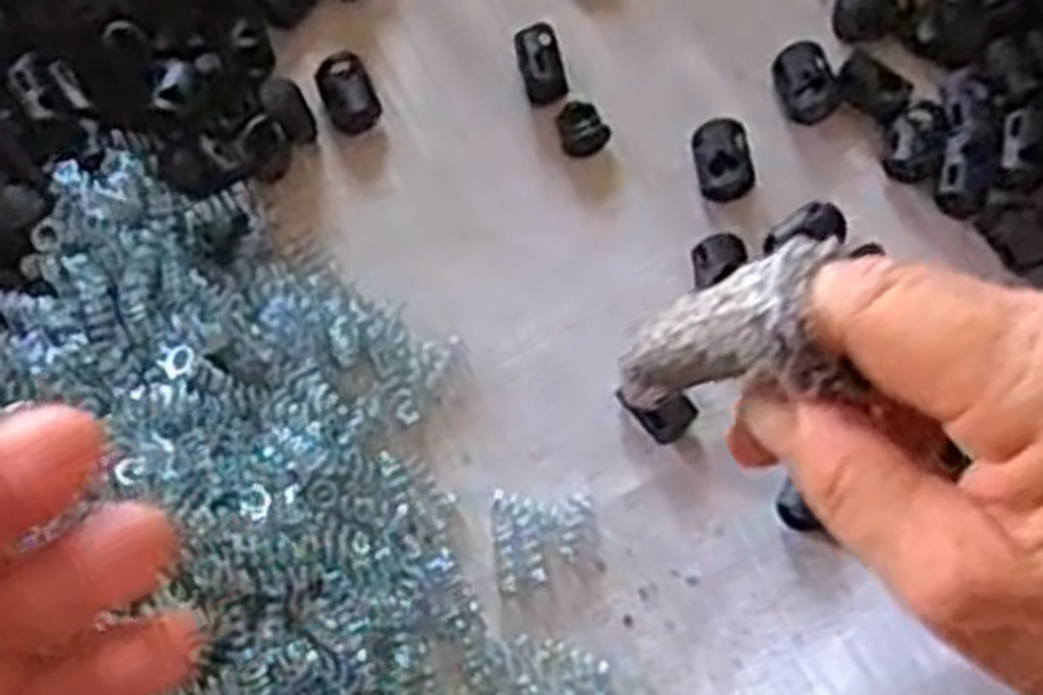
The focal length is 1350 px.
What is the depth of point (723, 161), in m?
0.357
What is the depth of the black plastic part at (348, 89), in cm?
36.7
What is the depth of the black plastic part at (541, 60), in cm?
36.9
